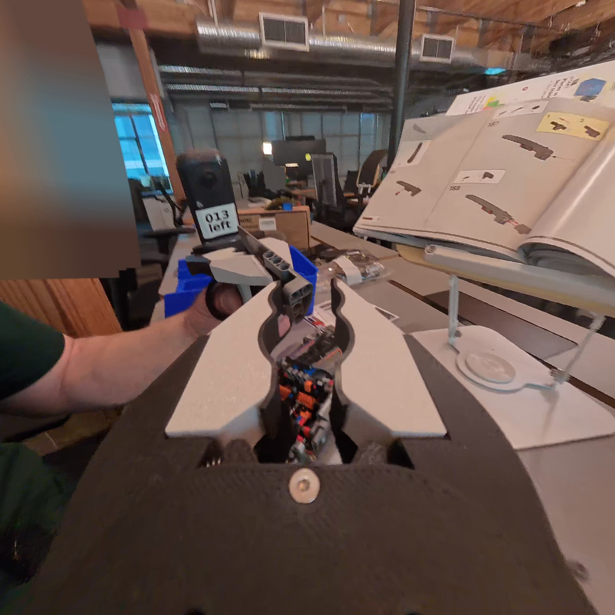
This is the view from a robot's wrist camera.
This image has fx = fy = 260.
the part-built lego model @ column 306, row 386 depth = 30.9 cm
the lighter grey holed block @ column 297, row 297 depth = 13.8 cm
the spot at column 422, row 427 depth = 6.4 cm
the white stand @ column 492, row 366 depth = 37.7 cm
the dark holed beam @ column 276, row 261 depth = 16.2 cm
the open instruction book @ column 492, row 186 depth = 30.5 cm
